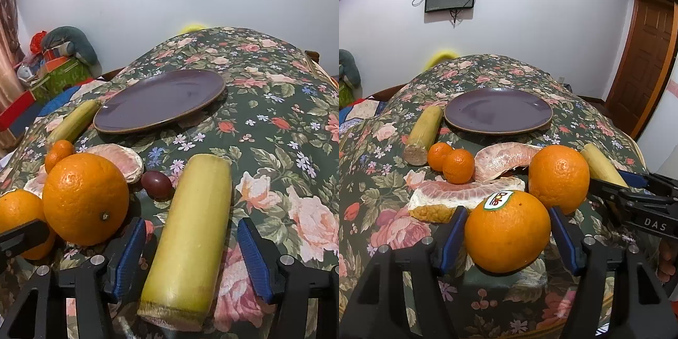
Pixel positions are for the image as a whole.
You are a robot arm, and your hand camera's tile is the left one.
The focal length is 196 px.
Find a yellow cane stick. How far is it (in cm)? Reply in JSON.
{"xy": [193, 237], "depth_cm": 9.4}
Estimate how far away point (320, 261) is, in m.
0.10
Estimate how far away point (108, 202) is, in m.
0.12
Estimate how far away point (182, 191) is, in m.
0.12
